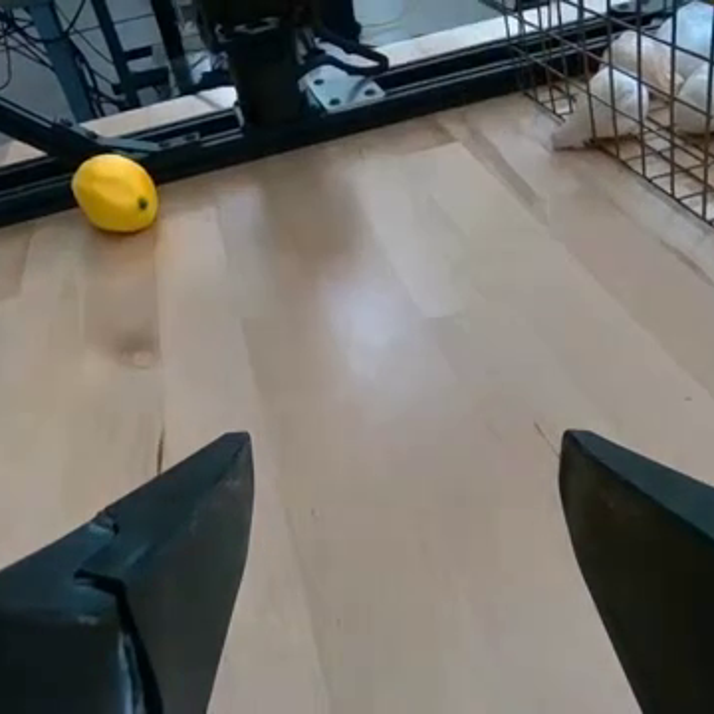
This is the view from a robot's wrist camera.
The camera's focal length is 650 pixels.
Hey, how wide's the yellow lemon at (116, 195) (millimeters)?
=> 52 millimeters
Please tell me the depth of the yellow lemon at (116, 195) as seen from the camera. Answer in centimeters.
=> 44.3 centimeters
